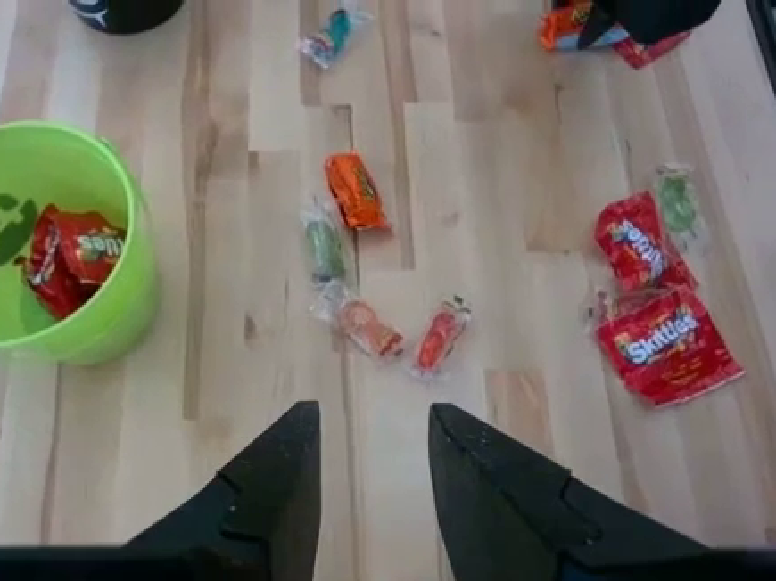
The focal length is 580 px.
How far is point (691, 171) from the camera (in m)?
0.47
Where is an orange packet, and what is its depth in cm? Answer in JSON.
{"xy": [348, 179], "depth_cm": 45.3}
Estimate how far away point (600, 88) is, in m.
0.49
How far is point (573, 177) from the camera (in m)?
0.47
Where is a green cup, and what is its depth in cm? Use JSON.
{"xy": [27, 166], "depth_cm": 38.6}
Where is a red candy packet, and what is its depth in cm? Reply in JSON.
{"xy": [662, 341], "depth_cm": 41.3}
